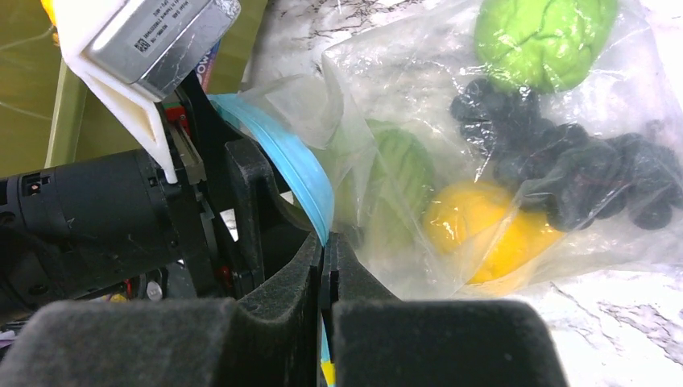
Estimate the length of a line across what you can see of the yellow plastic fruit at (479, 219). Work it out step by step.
Physical span ≈ 7.0 cm
Edge pixels: (449, 186), (521, 265)
Span in the image = √((521 - 449)² + (265 - 186)²) = 107 px
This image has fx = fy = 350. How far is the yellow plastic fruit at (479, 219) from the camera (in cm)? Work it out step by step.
Depth = focal length · physical span / span in the image = 350 · 7.0 / 107 = 22.9 cm
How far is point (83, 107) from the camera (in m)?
0.215
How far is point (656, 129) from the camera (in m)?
0.201
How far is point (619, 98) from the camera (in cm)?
20.5
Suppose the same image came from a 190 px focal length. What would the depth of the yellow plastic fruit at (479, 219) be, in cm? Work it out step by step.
Depth = focal length · physical span / span in the image = 190 · 7.0 / 107 = 12.4 cm
